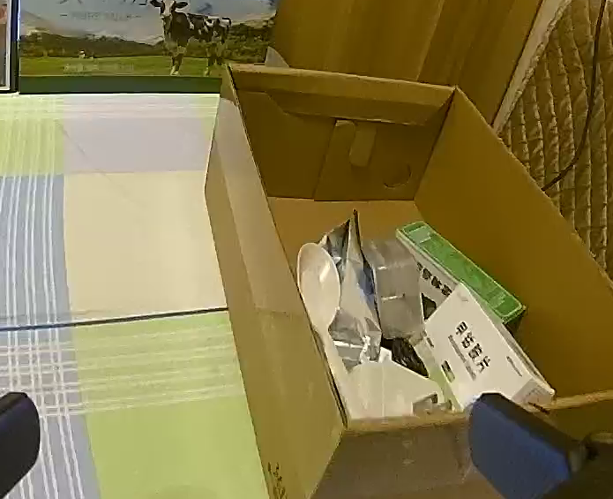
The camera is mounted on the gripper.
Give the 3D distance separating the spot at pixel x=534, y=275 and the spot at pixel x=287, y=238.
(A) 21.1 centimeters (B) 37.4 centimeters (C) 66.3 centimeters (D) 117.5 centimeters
A
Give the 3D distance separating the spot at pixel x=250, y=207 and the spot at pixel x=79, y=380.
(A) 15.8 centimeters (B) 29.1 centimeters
A
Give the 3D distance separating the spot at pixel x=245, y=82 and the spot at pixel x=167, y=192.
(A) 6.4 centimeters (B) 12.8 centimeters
B
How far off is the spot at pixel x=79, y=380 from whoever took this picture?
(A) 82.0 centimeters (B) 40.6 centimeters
B
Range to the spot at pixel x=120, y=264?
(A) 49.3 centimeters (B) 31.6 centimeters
A
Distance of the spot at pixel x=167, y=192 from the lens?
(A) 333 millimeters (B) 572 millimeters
B
